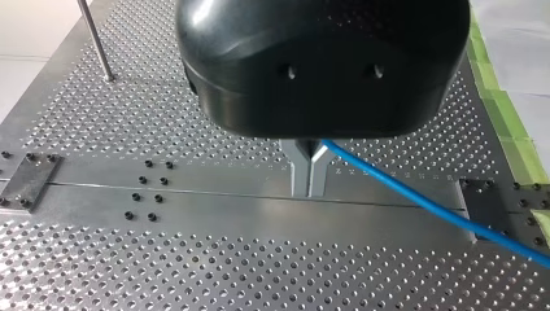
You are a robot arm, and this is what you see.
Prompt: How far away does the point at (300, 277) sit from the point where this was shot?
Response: 18.4 inches

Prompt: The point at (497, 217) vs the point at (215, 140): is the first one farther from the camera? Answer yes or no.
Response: no

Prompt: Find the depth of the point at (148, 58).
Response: 29.3 inches

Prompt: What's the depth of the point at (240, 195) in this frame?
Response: 21.4 inches

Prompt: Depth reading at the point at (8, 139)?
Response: 23.7 inches

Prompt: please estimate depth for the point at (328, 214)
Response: 20.7 inches

